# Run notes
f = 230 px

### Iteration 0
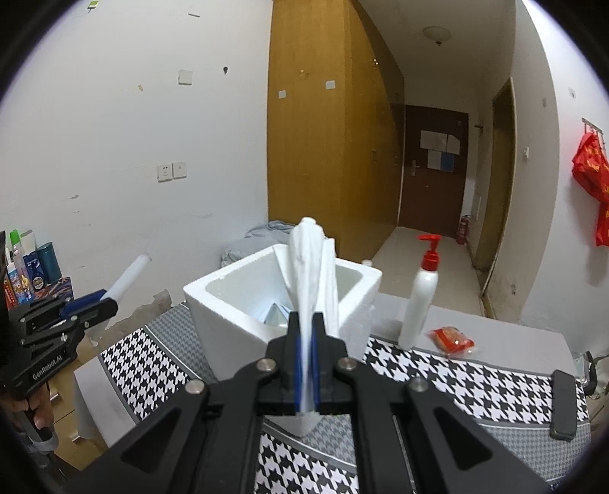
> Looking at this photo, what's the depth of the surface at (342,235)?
Approximately 1534 millimetres

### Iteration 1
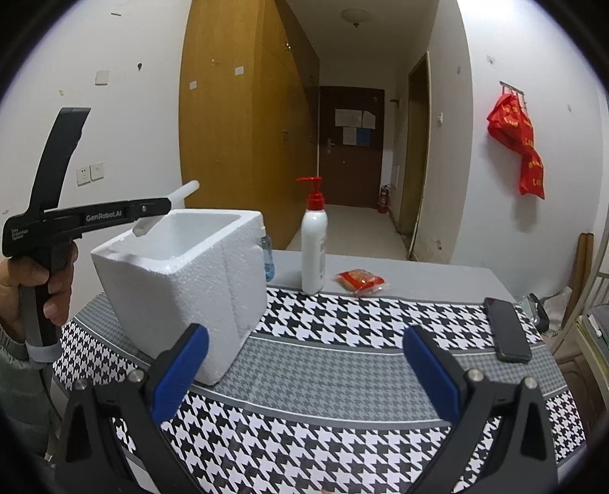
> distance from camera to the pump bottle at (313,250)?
Approximately 374 millimetres
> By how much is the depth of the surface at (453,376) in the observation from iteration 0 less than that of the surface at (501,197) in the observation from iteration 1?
684 millimetres

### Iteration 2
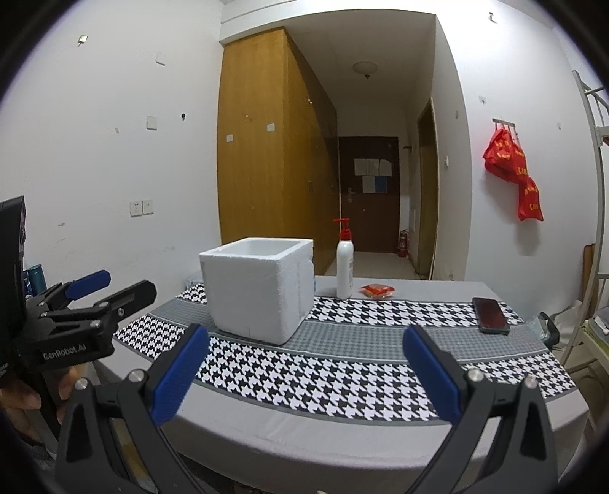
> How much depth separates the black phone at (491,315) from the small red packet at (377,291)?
Approximately 171 millimetres
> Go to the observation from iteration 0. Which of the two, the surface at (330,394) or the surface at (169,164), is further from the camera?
The surface at (169,164)
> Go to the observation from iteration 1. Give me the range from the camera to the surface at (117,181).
Approximately 908 millimetres
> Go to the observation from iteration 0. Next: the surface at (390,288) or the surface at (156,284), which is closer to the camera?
The surface at (156,284)
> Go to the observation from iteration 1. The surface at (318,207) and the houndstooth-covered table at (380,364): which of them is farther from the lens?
The surface at (318,207)
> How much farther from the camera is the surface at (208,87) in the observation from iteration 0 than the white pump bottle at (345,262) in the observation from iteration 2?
406 millimetres
